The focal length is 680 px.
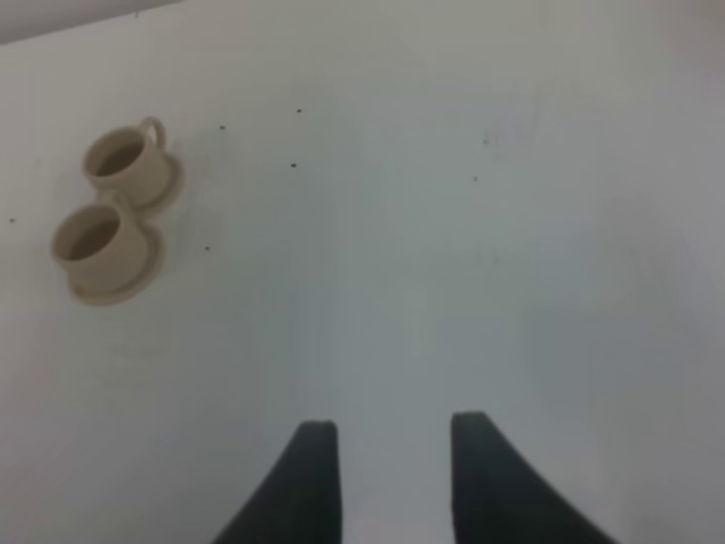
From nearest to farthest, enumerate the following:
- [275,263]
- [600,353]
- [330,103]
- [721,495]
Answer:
[721,495]
[600,353]
[275,263]
[330,103]

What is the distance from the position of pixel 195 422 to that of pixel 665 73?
420 millimetres

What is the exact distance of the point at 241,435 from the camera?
1.341 feet

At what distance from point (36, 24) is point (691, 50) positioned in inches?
26.60

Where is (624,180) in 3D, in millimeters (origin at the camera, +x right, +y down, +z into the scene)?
(177, -64, 459)

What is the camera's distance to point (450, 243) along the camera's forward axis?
460 millimetres

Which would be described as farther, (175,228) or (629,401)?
(175,228)

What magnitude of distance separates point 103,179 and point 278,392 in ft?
0.745

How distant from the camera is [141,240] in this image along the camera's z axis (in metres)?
0.502

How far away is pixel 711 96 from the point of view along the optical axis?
1.608 feet

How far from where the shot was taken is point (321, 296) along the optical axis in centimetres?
45.9

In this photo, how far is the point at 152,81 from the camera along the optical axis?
659 millimetres

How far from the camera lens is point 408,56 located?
1.953 feet

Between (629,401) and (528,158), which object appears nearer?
(629,401)

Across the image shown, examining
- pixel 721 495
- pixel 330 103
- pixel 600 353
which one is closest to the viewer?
pixel 721 495

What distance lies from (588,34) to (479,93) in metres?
0.106

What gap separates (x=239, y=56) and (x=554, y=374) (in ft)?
1.428

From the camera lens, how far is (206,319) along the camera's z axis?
470 millimetres

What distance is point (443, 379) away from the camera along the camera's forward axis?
1.315 feet

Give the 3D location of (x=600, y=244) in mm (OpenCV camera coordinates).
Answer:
(151, -20, 431)

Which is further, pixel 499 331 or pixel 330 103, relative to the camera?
pixel 330 103

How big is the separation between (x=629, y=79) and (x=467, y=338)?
0.254 m

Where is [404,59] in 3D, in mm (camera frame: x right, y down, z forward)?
(39, -187, 593)
